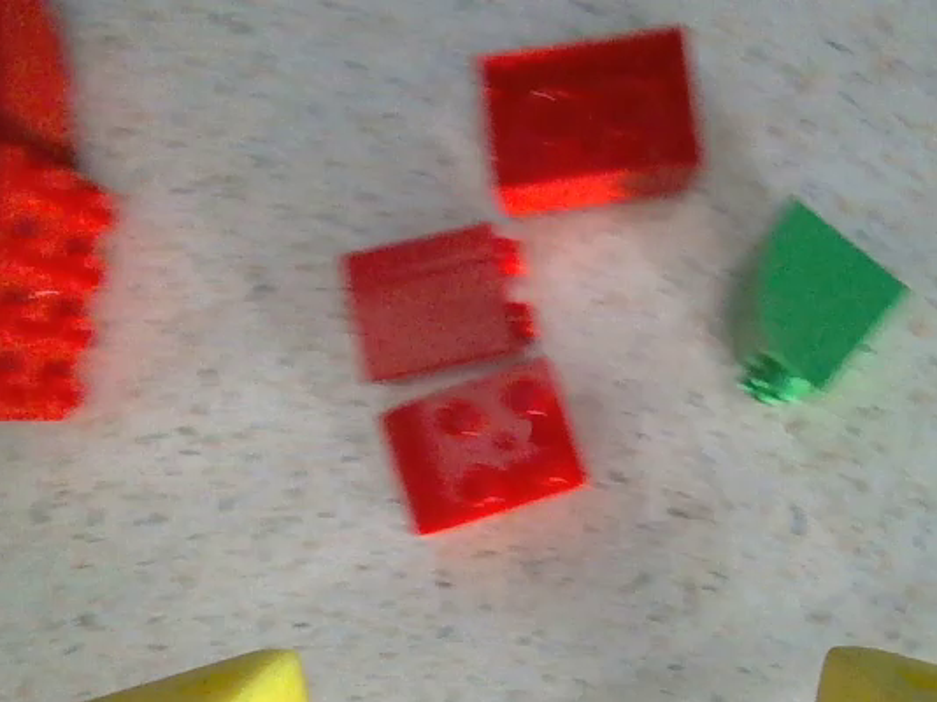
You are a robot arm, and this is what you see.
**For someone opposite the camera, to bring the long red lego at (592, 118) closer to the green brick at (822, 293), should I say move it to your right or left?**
left

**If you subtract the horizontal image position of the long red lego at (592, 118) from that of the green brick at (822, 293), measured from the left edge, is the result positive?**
yes

